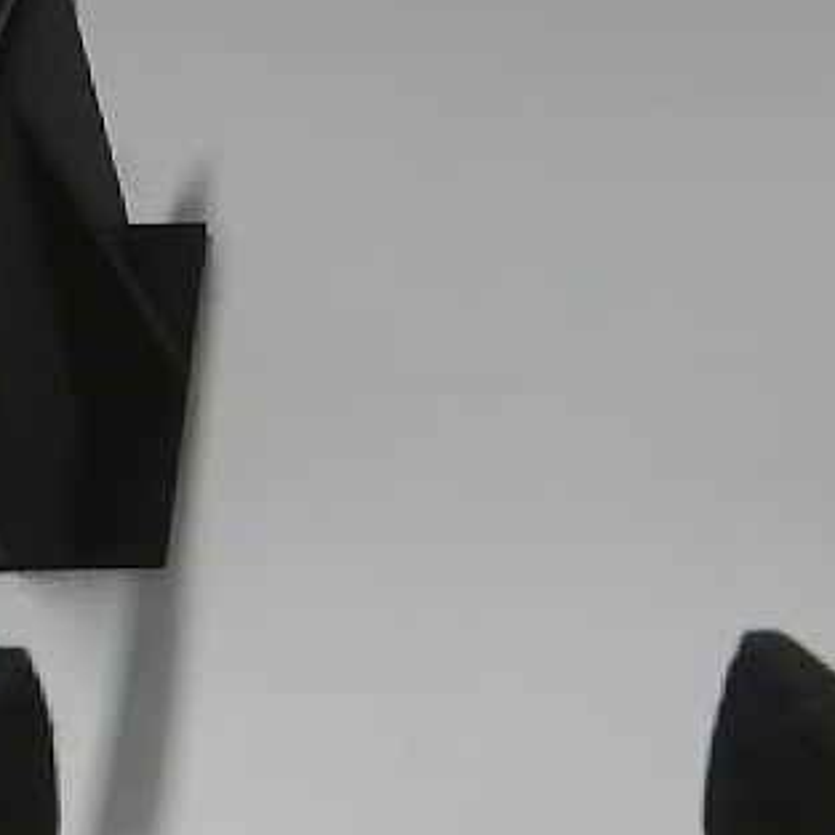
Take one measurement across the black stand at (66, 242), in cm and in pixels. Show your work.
Physical size ≈ 17.1 cm
Edge pixels: (28, 570), (88, 64)
Size in the image = √((88 − 28)² + (570 − 64)²) = 510 px
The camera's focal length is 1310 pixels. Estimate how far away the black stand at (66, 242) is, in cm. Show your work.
Distance = focal length × physical size / size in the image = 1310 × 17.1 / 510 = 43.9 cm
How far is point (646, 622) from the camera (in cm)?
39.8
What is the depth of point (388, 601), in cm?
40.4
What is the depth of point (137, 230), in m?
0.504
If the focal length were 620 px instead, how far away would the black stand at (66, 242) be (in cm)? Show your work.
Distance = focal length × physical size / size in the image = 620 × 17.1 / 510 = 20.8 cm
